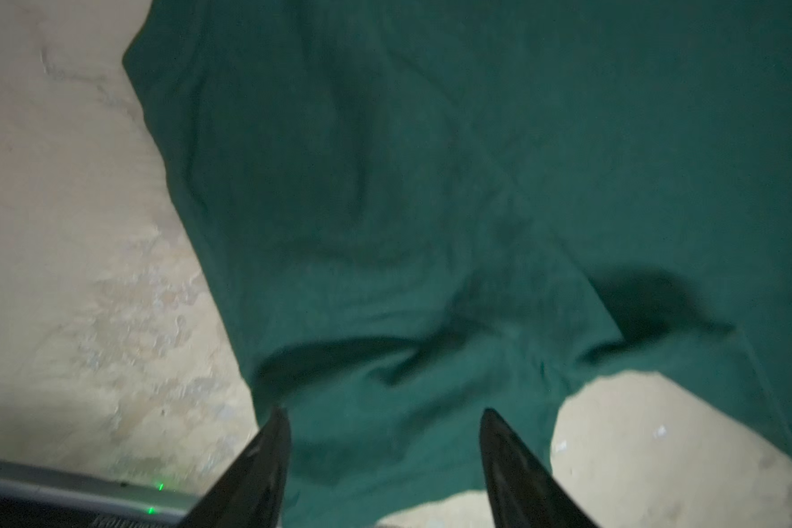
Prompt: How far do I need to slide sideways to line up with the green cloth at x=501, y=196?
1. 3.0 inches to the left
2. 3.0 inches to the right
Response: 2.

Prompt: Give the vertical distance between the gripper's pointing direction and the green cloth in the hand-mounted camera view.
1. 1.2 inches up
2. 1.2 inches down
Response: 1.

Prompt: The green cloth: still ahead of the fingertips after they advance 6 inches in the direction they face?
1. Yes
2. No
Response: 2.

